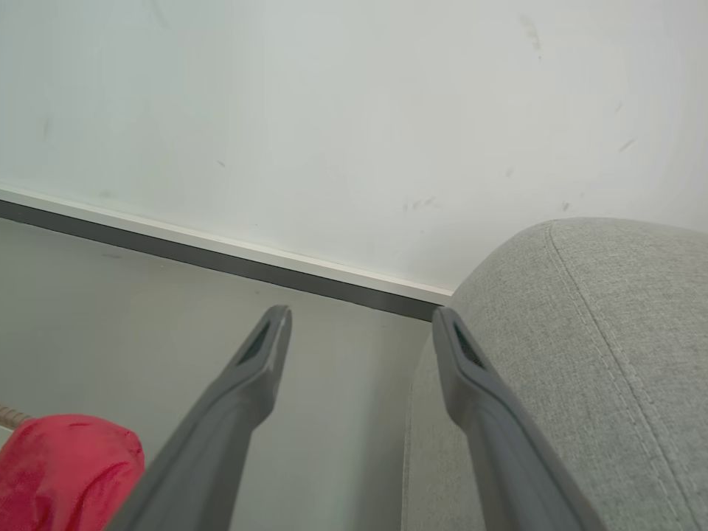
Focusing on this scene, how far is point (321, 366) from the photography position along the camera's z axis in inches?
20.00

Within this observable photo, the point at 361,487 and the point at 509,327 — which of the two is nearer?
the point at 509,327

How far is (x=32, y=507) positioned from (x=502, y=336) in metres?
0.326

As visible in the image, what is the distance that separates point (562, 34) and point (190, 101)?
0.452 meters

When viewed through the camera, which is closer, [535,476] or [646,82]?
[535,476]

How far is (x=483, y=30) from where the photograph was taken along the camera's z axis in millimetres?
397

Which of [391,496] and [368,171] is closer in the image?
[391,496]

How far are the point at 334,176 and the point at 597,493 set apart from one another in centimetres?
46.7

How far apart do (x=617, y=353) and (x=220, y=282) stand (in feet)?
1.861

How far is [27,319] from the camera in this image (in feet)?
1.552

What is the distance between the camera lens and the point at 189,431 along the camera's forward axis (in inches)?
2.60

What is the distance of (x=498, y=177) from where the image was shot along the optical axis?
479 mm

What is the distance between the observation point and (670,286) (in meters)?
0.172

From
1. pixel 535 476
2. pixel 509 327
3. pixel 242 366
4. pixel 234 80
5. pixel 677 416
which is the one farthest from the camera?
pixel 234 80

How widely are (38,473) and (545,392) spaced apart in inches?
12.46

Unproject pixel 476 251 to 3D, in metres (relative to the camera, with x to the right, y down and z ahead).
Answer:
(0.186, -0.022, 0.543)

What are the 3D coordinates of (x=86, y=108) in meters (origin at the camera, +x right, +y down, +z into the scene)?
(-0.378, -0.222, 0.524)

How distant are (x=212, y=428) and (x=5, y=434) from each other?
0.309 metres

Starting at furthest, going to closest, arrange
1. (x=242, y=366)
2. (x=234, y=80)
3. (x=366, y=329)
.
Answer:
(x=366, y=329), (x=234, y=80), (x=242, y=366)

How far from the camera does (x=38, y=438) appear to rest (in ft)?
0.751

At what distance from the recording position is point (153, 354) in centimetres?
47.1

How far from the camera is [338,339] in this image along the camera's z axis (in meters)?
0.556

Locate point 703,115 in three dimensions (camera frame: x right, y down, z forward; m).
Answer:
(0.403, -0.175, 0.396)
